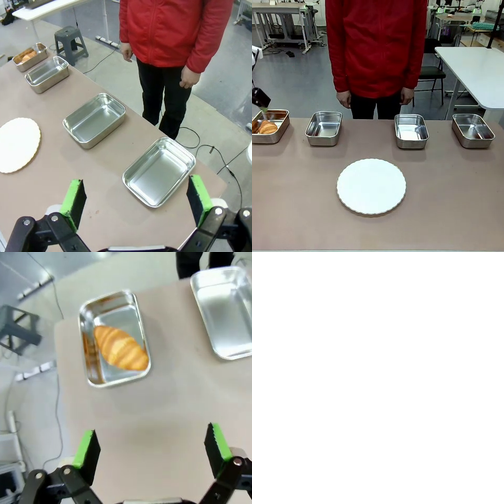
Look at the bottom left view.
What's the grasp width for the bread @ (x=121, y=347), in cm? About 6.7 centimeters across.
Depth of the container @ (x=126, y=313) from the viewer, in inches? 15.6 inches, roughly.
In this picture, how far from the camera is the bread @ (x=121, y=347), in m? I'd estimate 0.349 meters.
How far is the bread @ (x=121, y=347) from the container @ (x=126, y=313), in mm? Roughly 99 millimeters in a straight line.
